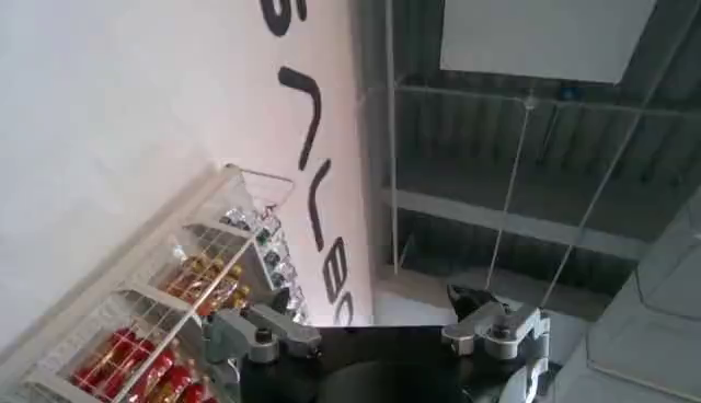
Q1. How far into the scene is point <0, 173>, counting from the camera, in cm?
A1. Maybe 54.1 centimetres.

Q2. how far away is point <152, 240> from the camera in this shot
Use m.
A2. The camera is 0.801 metres from point <152, 240>.

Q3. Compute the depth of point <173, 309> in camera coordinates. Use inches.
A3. Roughly 27.9 inches.

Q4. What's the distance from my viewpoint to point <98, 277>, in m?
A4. Looks like 0.709 metres.

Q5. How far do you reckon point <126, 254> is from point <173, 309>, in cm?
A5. roughly 17.2 centimetres

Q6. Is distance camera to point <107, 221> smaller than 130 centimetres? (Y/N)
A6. Y

